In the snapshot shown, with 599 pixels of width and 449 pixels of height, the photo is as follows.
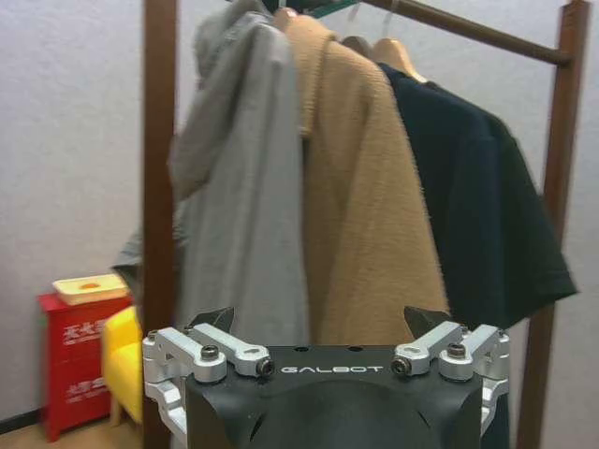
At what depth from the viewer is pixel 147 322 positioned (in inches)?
12.86

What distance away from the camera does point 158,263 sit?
32.2cm

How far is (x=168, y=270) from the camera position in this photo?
32.6cm

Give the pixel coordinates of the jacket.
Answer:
(487, 224)
